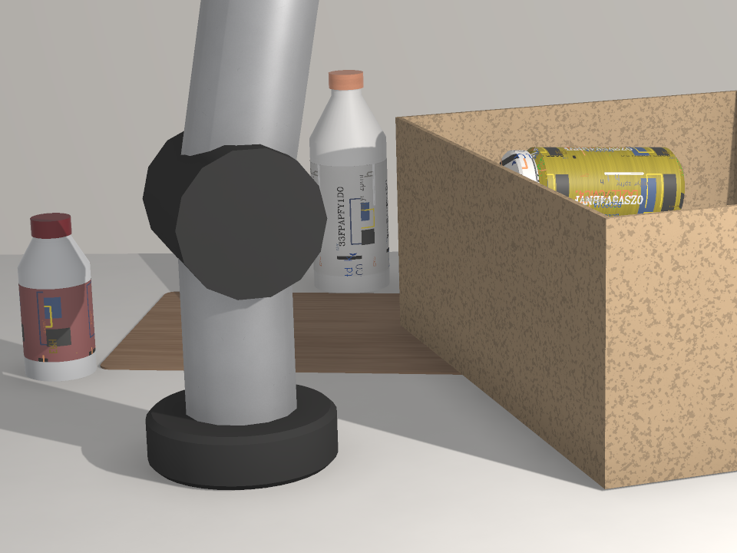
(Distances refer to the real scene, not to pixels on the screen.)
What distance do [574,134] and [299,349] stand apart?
0.944ft

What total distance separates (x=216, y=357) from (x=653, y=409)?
273mm

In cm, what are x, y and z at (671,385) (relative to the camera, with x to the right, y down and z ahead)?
(18.5, 6.7, 115.8)

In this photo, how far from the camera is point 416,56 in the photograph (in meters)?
4.121

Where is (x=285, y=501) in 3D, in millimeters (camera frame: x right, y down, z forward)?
(-51, 138, 1159)

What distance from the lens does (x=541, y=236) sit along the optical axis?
4.000ft

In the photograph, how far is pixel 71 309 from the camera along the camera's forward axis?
1403 mm

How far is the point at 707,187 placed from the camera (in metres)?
1.582

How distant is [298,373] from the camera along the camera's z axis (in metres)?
1.415

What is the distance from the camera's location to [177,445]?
1.182m

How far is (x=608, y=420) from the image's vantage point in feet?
3.775

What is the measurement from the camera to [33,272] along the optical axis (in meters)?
1.395

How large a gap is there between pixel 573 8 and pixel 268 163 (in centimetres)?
290.9

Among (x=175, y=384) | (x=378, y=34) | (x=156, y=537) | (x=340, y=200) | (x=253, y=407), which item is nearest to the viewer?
(x=156, y=537)

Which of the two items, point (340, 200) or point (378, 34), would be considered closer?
point (340, 200)

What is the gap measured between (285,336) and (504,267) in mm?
178

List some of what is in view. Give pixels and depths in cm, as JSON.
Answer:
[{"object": "bottle", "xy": [351, 190], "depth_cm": 161.6}]

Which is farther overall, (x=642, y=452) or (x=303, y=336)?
(x=303, y=336)
